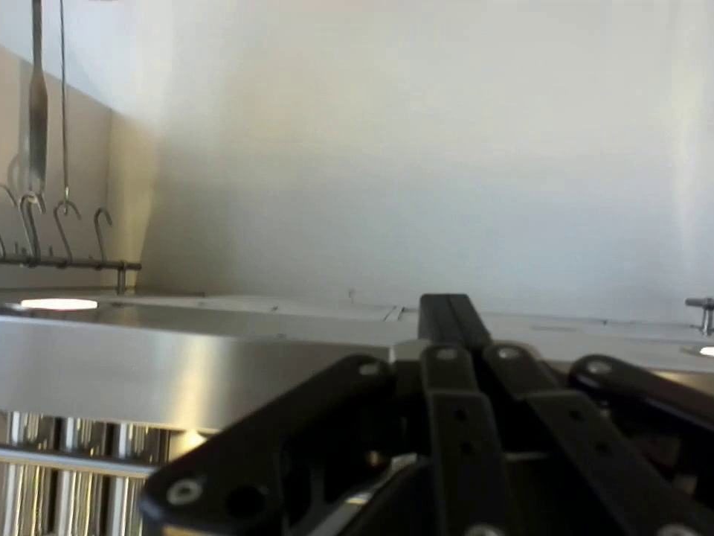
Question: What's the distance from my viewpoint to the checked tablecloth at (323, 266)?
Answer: This photo doesn't show any checked tablecloth.

